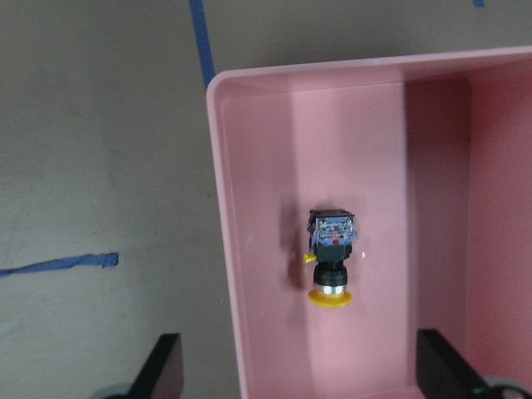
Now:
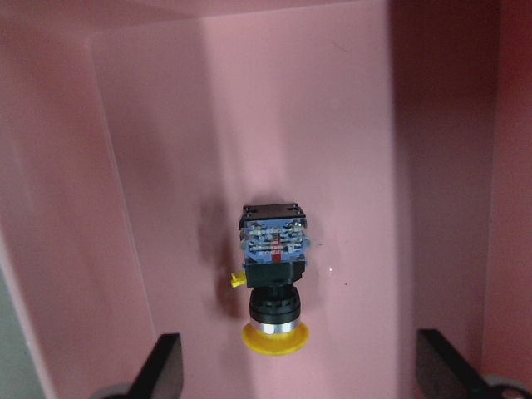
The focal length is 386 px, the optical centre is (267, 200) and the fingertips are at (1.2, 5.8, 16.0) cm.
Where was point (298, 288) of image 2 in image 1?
[346, 265]
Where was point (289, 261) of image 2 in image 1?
[343, 244]
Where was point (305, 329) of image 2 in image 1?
[348, 294]
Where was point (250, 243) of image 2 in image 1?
[320, 232]
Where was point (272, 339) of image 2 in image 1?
[329, 298]
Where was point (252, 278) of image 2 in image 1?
[319, 255]
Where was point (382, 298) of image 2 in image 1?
[398, 276]
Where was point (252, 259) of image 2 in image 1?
[320, 243]
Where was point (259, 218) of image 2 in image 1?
[326, 216]
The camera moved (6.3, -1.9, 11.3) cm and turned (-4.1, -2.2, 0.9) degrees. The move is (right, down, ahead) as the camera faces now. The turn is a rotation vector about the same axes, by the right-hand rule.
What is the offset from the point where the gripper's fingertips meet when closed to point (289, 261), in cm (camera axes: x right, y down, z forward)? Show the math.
Match in image 1: (343, 244)
Lens distortion: small
Without the rotation = (343, 244) rotated by (4.1, 2.2, -0.9) degrees = (359, 215)
Disparity in x = 359 - 289 = 70 px
Pixels from centre = 359 - 267 = 92 px
Depth = (focal length × move right - pixels from centre × move ahead) / disparity = (386 × 6.3 - 92 × 11.3) / 70 = (2431.8 - 1039.6) / 70 = 1392.2 / 70 = 19.9 cm
Right of the camera = (x - centre x) × depth / focal length = (289 - 267) × 19.9 / 386 = 1.1 cm
Down from the camera = (y - centre y) × depth / focal length = (261 - 200) × 19.9 / 386 = 3.1 cm
From the fingertips = (right, down, depth) - fingertips = (1.1, 3.1, 19.9) - (1.2, 5.8, 16.0) = (-0.1, -2.7, 3.9) cm
Between the fingers? no
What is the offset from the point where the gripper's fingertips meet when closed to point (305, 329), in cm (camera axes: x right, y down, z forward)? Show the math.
Match in image 1: (348, 294)
Lens distortion: small
Without the rotation = (348, 294) rotated by (4.1, 2.2, -0.9) degrees = (364, 265)
Disparity in y = 265 - 329 = -64 px
Pixels from centre = 265 - 200 = 65 px
Depth = (focal length × move down - pixels from centre × move ahead) / disparity = (386 × (-1.9) - 65 × 11.3) / (-64) = (-733.4 - 734.5) / (-64) = -1467.9 / (-64) = 22.9 cm
Right of the camera = (x - centre x) × depth / focal length = (305 - 267) × 22.9 / 386 = 2.3 cm
Down from the camera = (y - centre y) × depth / focal length = (329 - 200) × 22.9 / 386 = 7.7 cm
From the fingertips = (right, down, depth) - fingertips = (2.3, 7.7, 22.9) - (1.2, 5.8, 16.0) = (1.1, 1.9, 6.9) cm
Between the fingers? no
